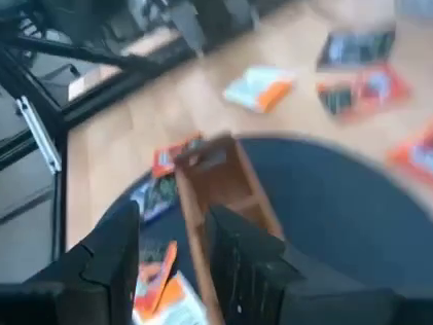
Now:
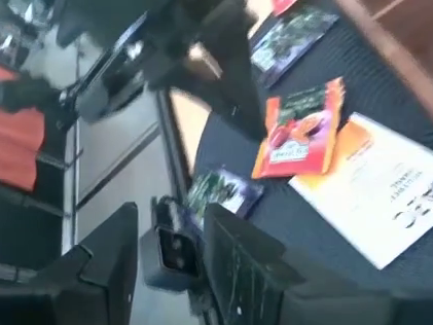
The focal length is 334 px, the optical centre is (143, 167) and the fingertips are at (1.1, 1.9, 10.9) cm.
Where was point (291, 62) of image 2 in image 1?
[153, 215]
